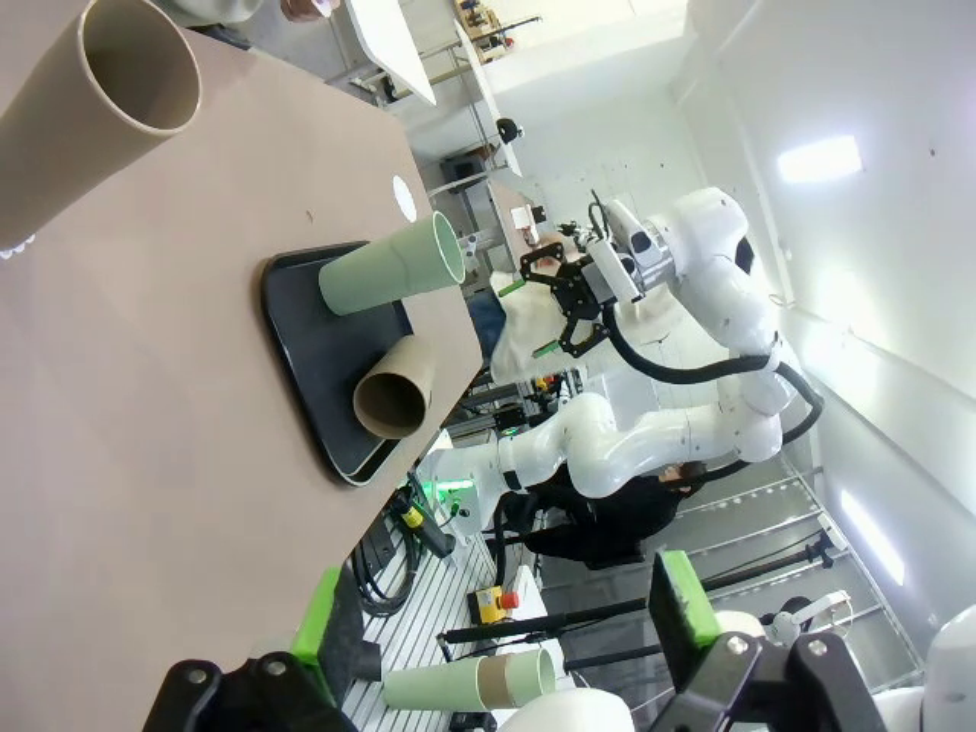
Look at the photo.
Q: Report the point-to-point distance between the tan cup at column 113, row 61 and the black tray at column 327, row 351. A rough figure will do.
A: ~419 mm
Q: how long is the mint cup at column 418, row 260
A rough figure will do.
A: ~173 mm
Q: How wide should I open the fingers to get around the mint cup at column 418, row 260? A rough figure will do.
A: ~73 mm
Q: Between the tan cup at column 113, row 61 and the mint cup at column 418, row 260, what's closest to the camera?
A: the tan cup
